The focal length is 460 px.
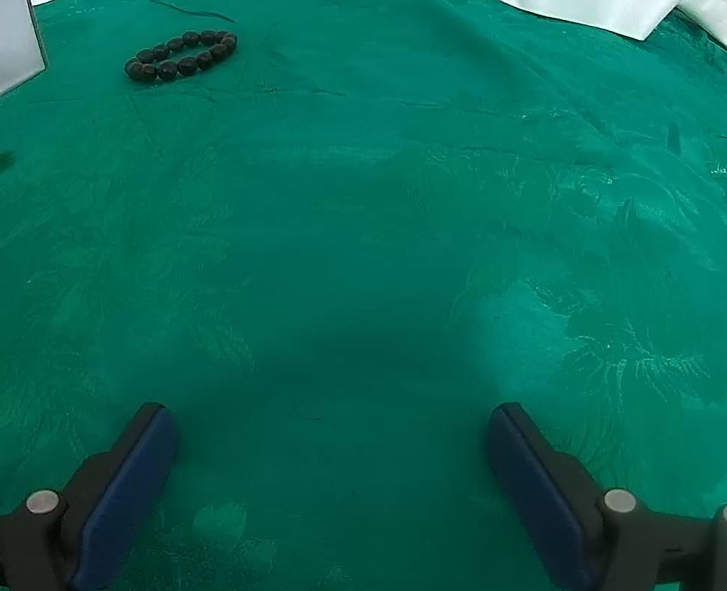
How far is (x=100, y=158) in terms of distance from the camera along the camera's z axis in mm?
184

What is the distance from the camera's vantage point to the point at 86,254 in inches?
5.66

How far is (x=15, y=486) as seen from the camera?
0.289ft

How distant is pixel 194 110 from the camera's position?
0.211 meters

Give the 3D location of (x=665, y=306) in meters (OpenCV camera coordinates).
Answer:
(0.113, 0.005, 0.142)

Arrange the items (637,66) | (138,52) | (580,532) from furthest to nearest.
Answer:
1. (637,66)
2. (138,52)
3. (580,532)

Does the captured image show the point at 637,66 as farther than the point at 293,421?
Yes

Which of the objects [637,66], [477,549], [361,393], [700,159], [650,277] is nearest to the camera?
[477,549]

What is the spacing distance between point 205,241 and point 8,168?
14.8cm

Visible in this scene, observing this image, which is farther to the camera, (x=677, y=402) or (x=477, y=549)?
(x=677, y=402)

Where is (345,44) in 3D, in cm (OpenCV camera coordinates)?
(-1.0, -16.7, 26.9)

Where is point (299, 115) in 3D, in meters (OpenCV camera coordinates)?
(-0.030, -0.087, 0.206)

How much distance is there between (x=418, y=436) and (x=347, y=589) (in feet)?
0.140

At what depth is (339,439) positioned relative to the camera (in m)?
0.109

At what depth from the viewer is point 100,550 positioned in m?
0.059

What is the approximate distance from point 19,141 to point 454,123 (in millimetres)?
246

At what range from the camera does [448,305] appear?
0.137m

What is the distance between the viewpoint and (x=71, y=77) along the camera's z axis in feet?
0.830

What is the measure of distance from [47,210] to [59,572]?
164 mm

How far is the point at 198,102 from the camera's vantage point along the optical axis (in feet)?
0.713

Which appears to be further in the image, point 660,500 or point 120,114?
point 120,114

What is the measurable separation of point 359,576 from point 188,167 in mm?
166

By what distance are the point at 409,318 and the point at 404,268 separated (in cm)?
1.9
